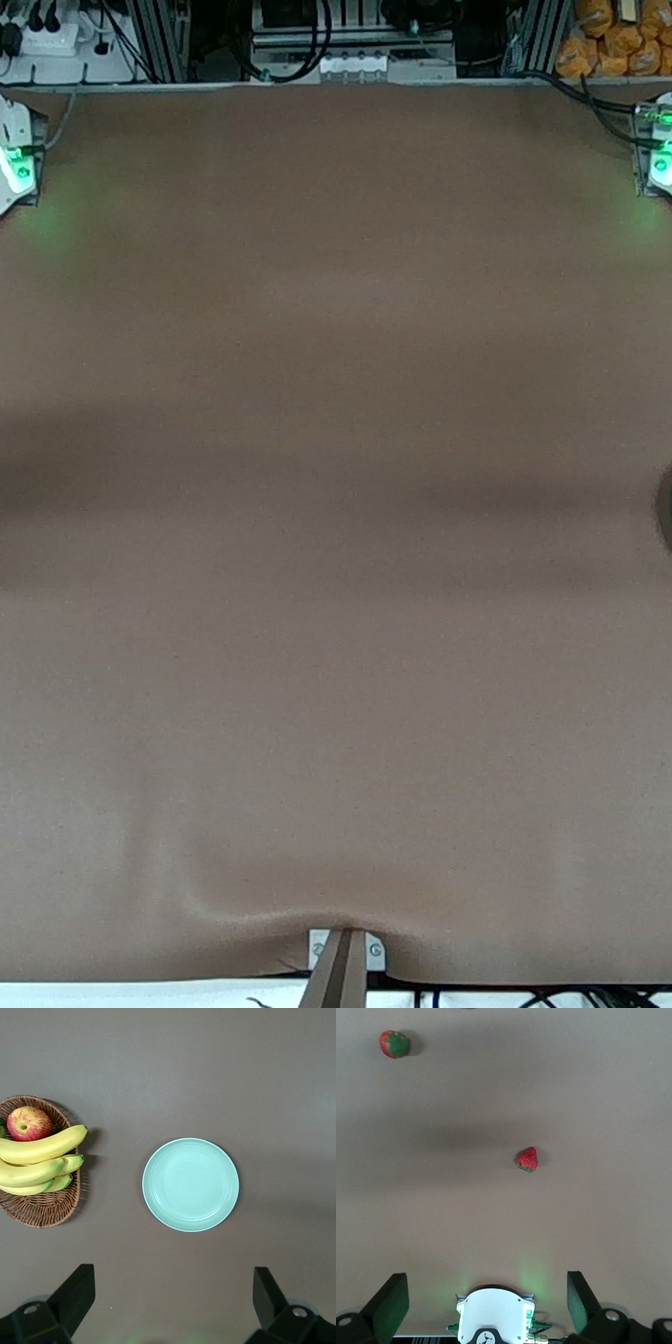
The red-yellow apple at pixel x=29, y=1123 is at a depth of 53.0 cm.
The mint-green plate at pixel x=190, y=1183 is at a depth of 57.6 cm.
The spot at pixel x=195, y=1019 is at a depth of 51.2 cm.
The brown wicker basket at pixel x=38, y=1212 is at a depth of 63.1 cm.
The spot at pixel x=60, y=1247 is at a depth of 66.2 cm.
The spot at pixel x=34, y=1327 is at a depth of 9.4 cm.
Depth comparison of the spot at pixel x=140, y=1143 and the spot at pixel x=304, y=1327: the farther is the spot at pixel x=140, y=1143.
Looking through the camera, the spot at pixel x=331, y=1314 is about 58.9 cm away.
